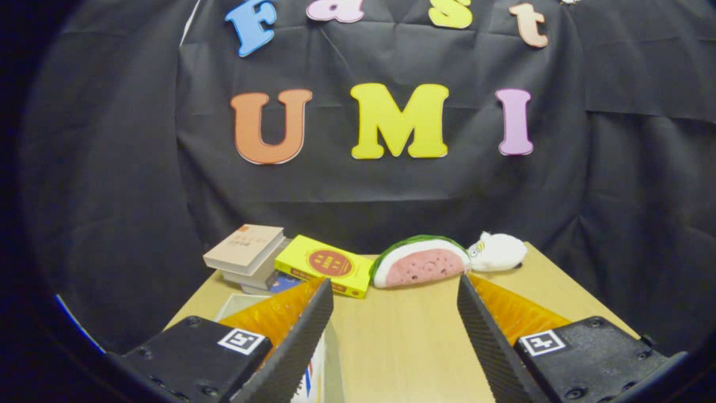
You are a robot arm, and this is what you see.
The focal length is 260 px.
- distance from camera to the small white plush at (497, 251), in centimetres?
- 66.7 cm.
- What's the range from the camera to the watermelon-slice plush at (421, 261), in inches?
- 26.6 in.
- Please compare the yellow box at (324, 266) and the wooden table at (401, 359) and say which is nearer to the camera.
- The wooden table.
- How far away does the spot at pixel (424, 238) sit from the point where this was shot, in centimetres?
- 71.4 cm.
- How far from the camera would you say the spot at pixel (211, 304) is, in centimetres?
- 57.9 cm.
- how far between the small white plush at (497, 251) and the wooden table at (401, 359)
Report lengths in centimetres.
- 45.9 cm.
